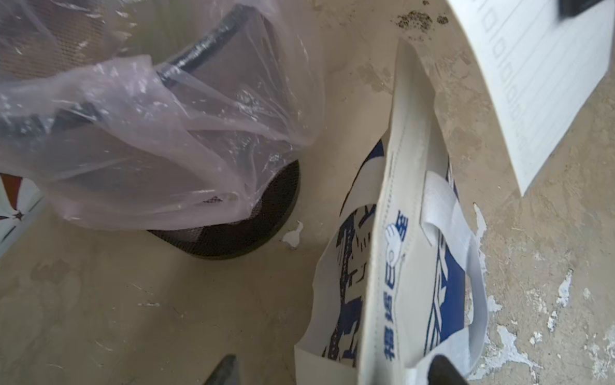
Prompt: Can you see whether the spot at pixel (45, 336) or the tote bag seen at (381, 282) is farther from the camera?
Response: the spot at pixel (45, 336)

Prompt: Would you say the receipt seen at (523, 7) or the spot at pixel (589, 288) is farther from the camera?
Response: the spot at pixel (589, 288)

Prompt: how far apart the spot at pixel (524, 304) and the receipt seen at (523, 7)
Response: ~33.7 centimetres

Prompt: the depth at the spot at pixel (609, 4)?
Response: ~12.3 centimetres

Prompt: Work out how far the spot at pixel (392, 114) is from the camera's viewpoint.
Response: ~14.2 centimetres

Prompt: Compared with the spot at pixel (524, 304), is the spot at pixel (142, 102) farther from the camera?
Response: no

